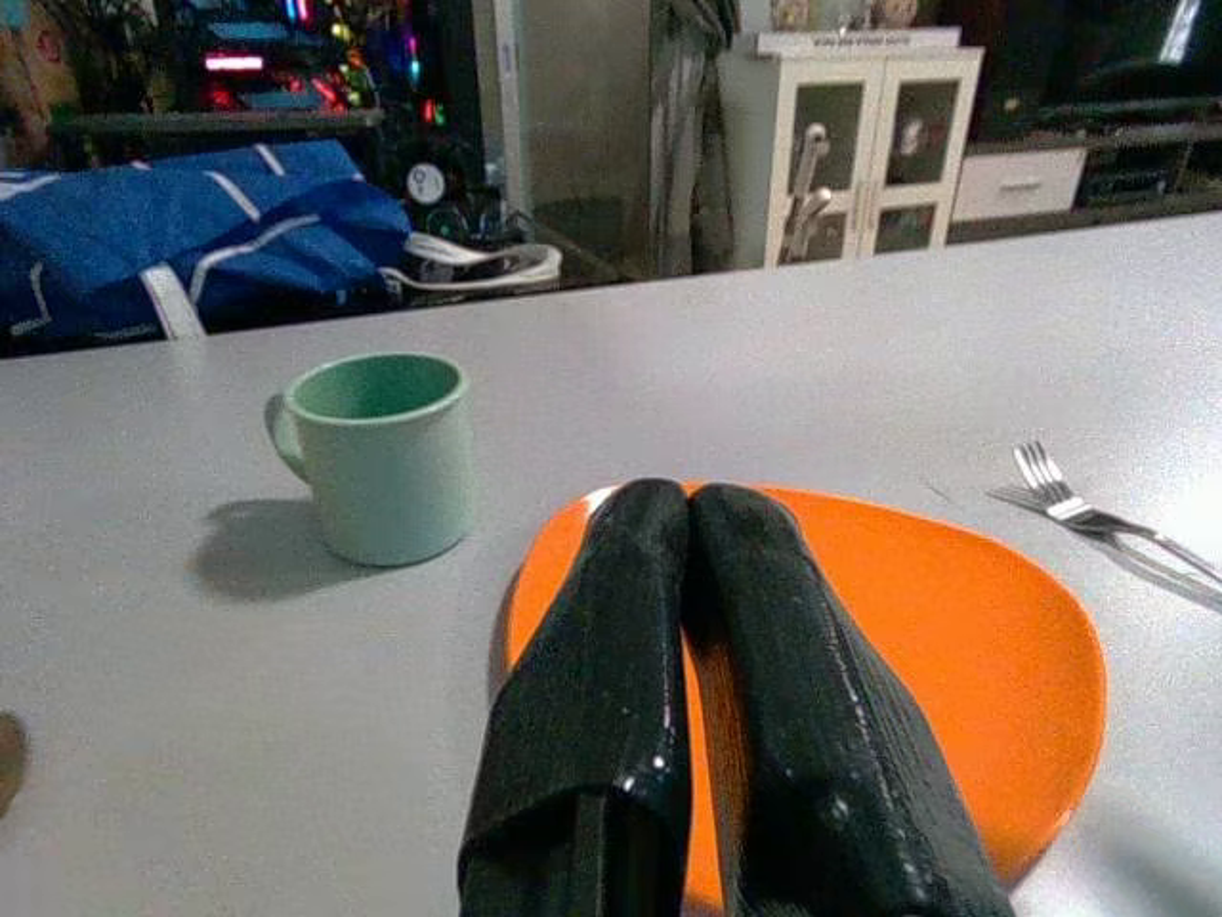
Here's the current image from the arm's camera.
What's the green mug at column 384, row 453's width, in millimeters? 78 millimeters.
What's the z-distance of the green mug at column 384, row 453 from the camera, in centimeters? 34.9 centimeters.
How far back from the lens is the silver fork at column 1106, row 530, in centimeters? 39.8 centimeters.
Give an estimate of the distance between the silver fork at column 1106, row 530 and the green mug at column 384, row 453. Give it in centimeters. 36.3 centimeters.
